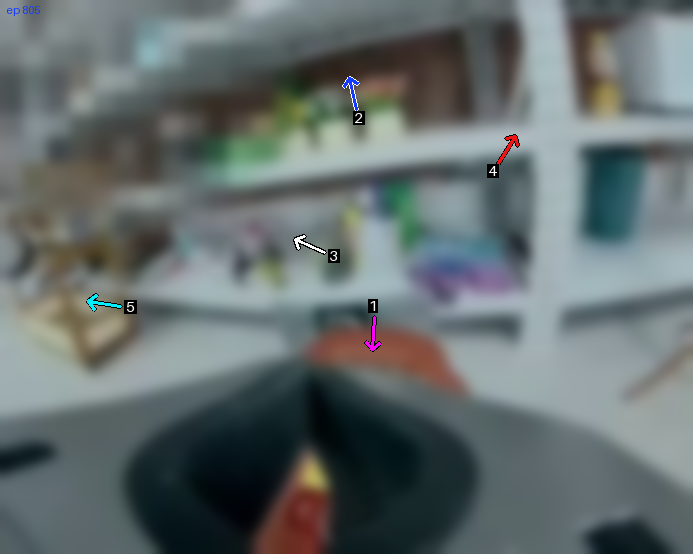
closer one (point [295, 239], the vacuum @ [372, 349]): vacuum @ [372, 349]
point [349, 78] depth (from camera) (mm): 1096
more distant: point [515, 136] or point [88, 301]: point [88, 301]
